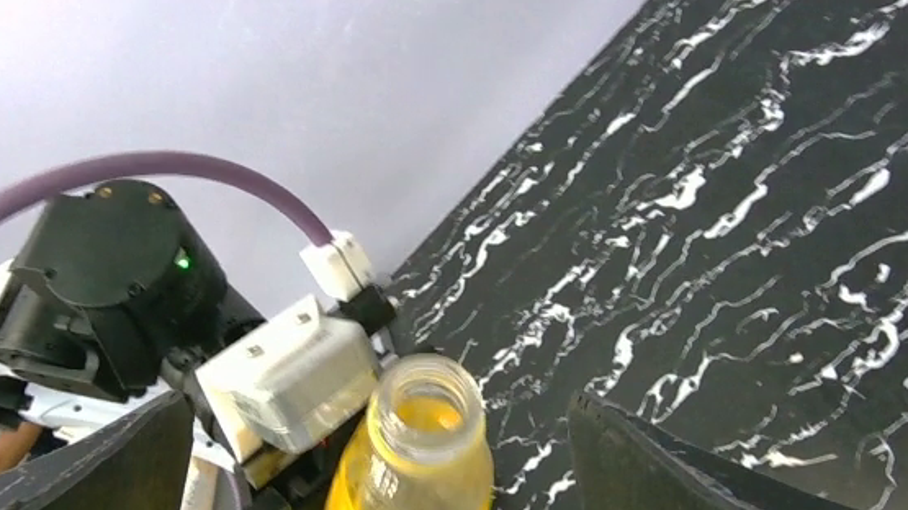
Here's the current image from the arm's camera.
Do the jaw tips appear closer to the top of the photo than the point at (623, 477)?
yes
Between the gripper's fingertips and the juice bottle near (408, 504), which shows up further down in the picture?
the juice bottle near (408, 504)
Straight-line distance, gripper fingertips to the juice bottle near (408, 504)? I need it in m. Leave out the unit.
0.043
